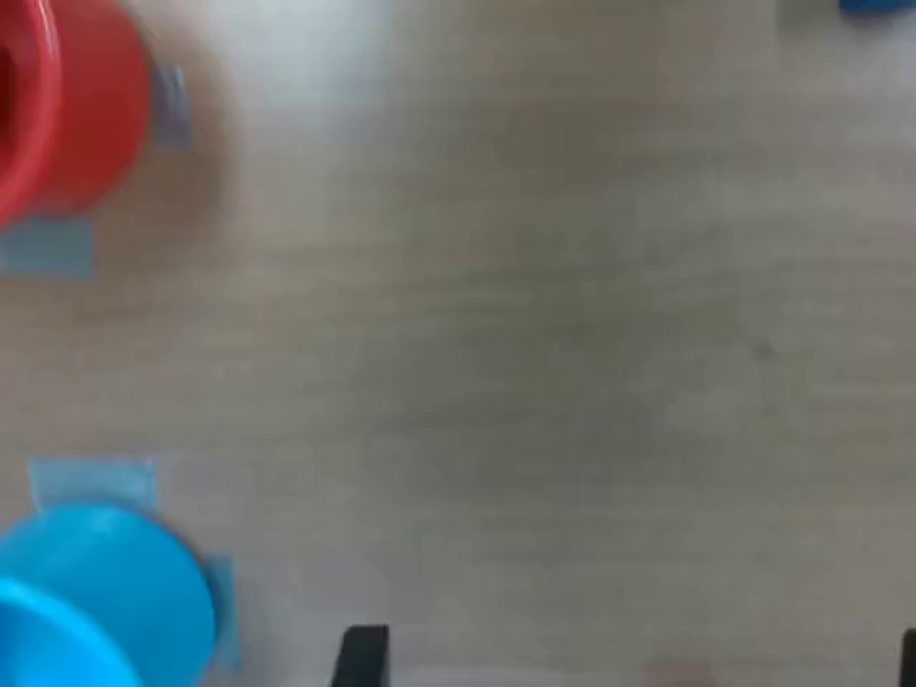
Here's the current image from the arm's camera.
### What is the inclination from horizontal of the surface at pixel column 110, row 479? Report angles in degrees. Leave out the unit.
0

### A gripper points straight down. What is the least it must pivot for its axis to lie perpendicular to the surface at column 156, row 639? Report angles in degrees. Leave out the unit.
82

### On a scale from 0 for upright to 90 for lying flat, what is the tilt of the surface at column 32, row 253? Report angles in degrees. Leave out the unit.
90

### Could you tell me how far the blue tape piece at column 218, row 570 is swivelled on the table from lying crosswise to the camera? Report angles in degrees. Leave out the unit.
88

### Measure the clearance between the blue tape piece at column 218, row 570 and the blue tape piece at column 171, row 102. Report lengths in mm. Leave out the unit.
139

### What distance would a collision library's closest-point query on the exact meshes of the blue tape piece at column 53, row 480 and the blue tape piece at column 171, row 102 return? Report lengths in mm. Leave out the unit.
105

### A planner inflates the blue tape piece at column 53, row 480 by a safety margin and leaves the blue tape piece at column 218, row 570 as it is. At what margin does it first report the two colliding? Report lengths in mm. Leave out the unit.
26

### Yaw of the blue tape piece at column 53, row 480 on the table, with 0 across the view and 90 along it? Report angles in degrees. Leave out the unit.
2

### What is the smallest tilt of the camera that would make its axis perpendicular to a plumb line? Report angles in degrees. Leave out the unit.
78

